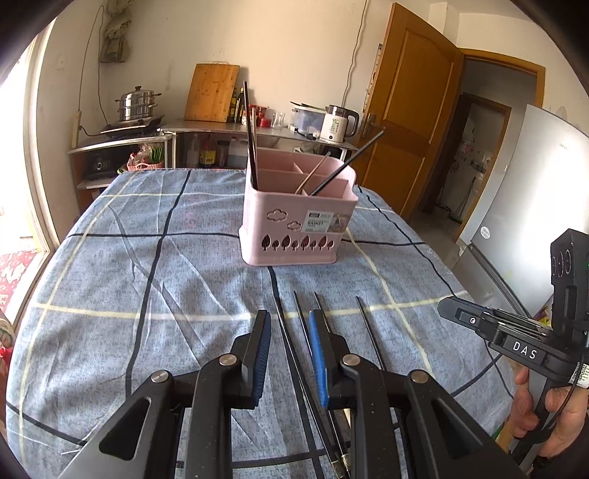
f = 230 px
In camera coordinates, the thin dark chopsticks at pixel (292, 353) has a depth of 0.221 m.
Out of point (306, 103) and the blue checked cloth at pixel (110, 295), closest to the camera is the blue checked cloth at pixel (110, 295).
Relative to the camera, point (436, 179) sits at a depth of 2.619 m.
